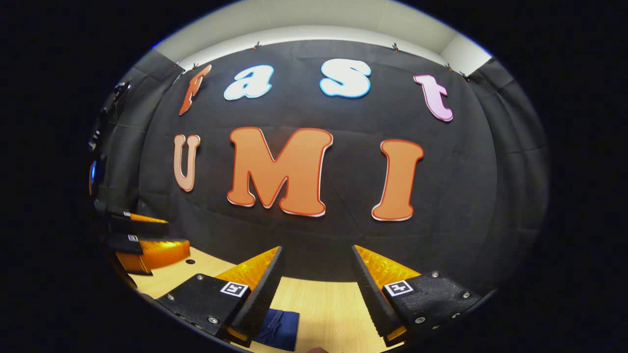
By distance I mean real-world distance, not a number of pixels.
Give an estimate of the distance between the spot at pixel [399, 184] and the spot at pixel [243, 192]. It comes to 595 millimetres.
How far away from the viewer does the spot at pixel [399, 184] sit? Approximately 512 millimetres.
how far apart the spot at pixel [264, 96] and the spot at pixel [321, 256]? The distance is about 791 millimetres.
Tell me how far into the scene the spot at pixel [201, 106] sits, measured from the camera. Looks like 557 millimetres.
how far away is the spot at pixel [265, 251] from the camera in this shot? About 613 millimetres from the camera.
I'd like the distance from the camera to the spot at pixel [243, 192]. Around 575 millimetres.
